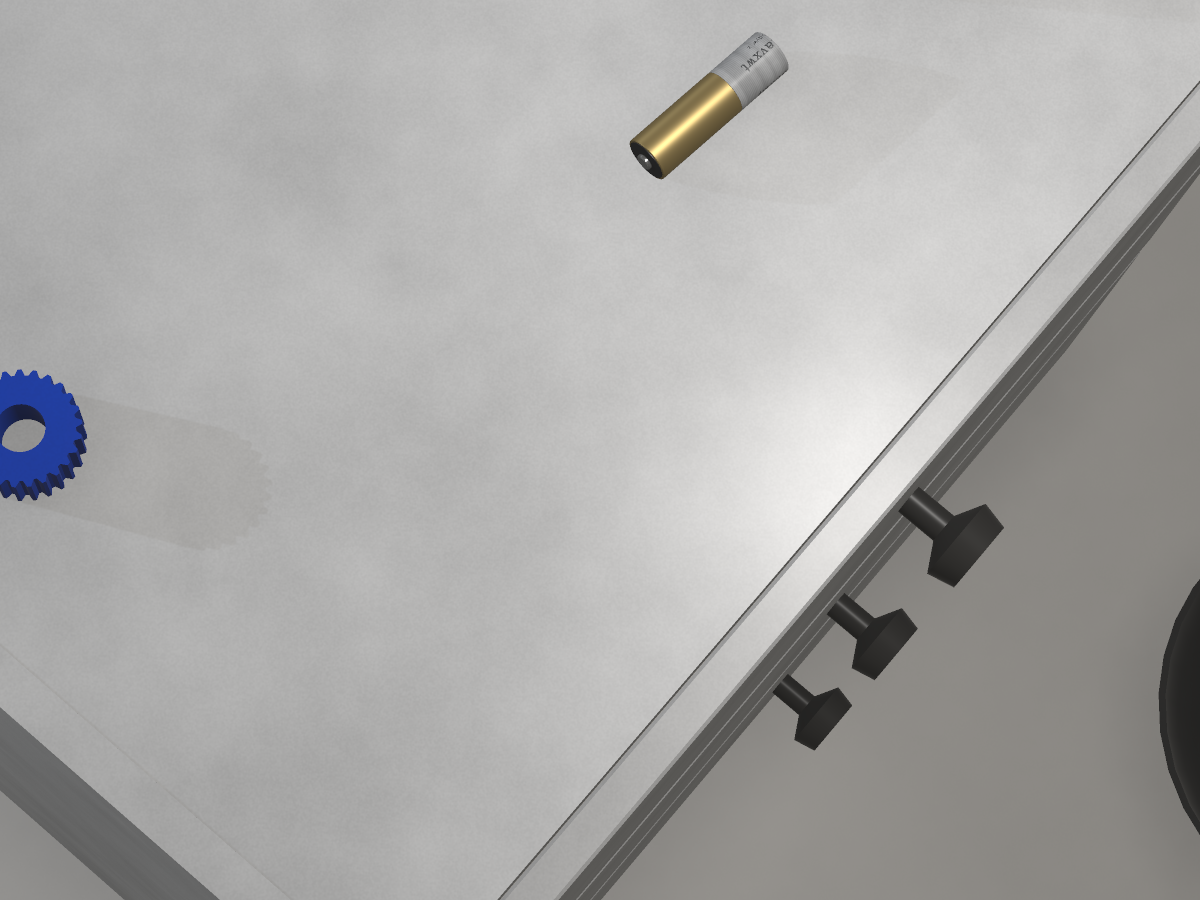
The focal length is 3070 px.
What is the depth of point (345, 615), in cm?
83.8
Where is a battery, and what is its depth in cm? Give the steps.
Position in the image: (709, 105)
Opposite edges: (641, 164), (777, 46)
Size in pixels = √((777 − 641)² + (164 − 46)²) = 180 px
Physical size ≈ 5.2 cm
Distance from the camera = focal length × physical size / size in pixels = 3070 × 5.2 / 180 = 88.7 cm
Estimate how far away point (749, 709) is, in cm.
112.6
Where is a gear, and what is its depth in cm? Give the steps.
Position in the image: (55, 442)
Opposite edges: (43, 377), (43, 492)
Size in pixels = 492 − 377 = 115 px
Physical size ≈ 3.1 cm
Distance from the camera = focal length × physical size / size in pixels = 3070 × 3.1 / 115 = 82.8 cm
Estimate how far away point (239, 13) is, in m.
0.881
